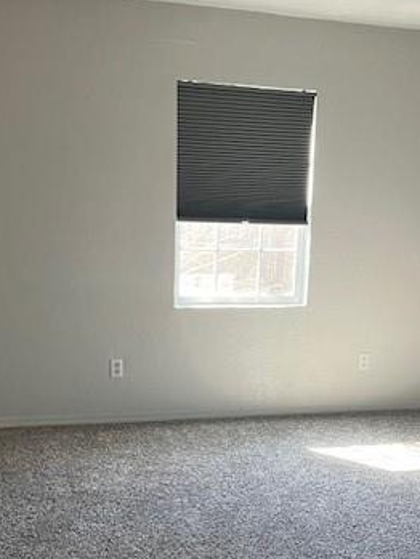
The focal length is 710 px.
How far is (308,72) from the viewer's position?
4456 mm

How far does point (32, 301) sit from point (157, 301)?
2.41 ft

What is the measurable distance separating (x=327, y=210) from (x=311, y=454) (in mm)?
1557

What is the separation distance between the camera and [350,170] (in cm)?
458

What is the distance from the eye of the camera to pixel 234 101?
4.38 metres

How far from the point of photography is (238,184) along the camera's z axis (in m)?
4.44

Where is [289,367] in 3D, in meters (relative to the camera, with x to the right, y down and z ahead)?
(0.52, 0.58, 4.63)

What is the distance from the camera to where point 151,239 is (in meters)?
4.31

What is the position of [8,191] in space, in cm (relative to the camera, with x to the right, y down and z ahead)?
(-112, -48, 407)

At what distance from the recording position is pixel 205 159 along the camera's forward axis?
438 centimetres

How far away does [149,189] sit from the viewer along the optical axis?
14.0ft

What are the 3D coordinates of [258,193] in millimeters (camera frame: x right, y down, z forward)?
(303, -526, 4471)

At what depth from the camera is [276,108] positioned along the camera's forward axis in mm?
4453

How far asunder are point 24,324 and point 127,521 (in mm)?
1561

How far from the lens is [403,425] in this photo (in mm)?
4514

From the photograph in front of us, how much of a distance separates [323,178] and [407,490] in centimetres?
202

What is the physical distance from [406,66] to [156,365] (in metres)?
2.44

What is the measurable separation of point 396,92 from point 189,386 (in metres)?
2.26
